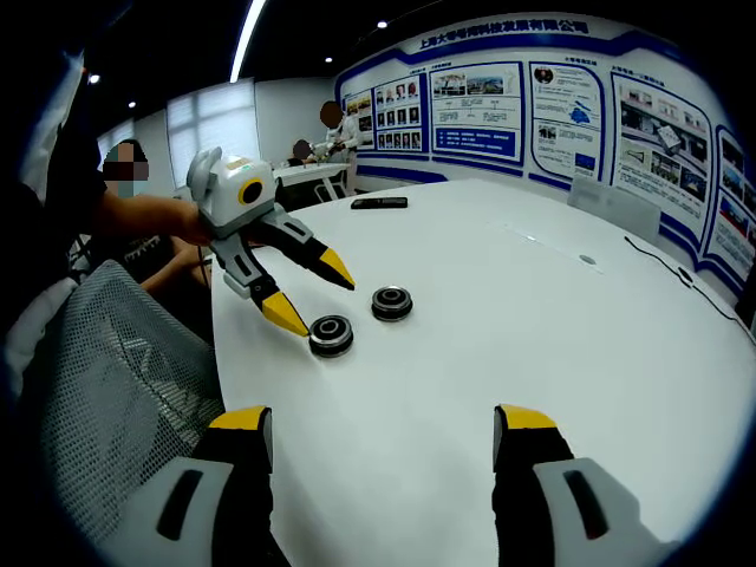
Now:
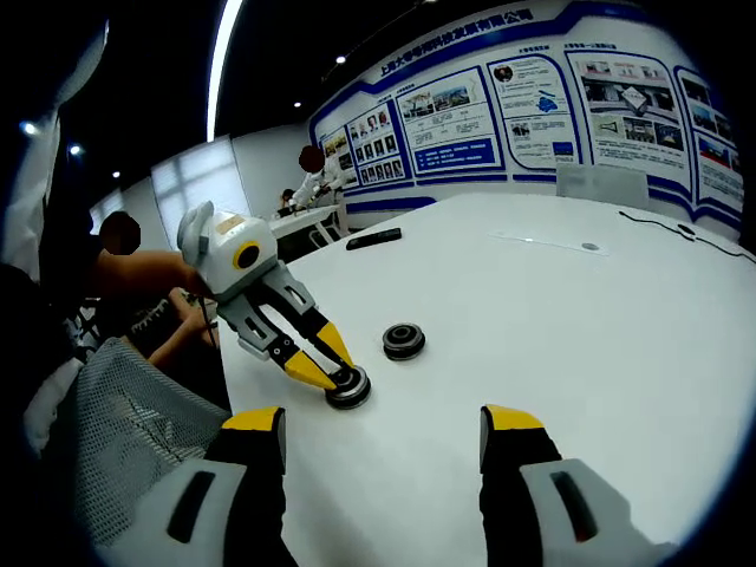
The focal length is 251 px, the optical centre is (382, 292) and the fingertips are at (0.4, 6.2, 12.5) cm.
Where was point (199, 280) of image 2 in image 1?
[200, 216]
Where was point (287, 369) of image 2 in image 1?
[264, 307]
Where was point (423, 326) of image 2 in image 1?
[413, 293]
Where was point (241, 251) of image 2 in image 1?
[247, 185]
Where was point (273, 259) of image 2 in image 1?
[272, 201]
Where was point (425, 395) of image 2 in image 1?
[405, 358]
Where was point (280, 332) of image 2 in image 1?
[265, 272]
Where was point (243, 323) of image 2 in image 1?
[232, 259]
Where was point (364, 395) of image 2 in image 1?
[346, 346]
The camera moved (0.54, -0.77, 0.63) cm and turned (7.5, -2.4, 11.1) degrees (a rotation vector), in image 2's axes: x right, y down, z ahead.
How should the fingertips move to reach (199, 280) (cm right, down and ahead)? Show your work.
In image 1: (200, 216)
Lens distortion: too large to triangulate
Estimated depth ≈ 20.3 cm
Right of the camera ≈ -18.5 cm
Down from the camera ≈ -1.2 cm
From the fingertips = (right, down, depth) - fingertips = (-18.5, -1.2, 20.3) - (0.4, 6.2, 12.5) = (-18.9, -7.4, 7.8) cm
If I closed now, would that point be between the fingertips? no
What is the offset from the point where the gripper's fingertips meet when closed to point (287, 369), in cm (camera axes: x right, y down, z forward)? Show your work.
In image 1: (264, 307)
Lens distortion: small
Without the rotation = (264, 307) rotated by (-7.5, 2.4, -11.1) degrees = (282, 361)
Disparity in y = 361 - 369 = -8 px, too small to triangulate
Estimated depth ≈ 19.3 cm
Right of the camera ≈ -8.0 cm
Down from the camera ≈ 6.4 cm
From the fingertips = (right, down, depth) - fingertips = (-8.0, 6.4, 19.3) - (0.4, 6.2, 12.5) = (-8.4, 0.2, 6.8) cm
If I closed now, would that point be between the fingertips? no
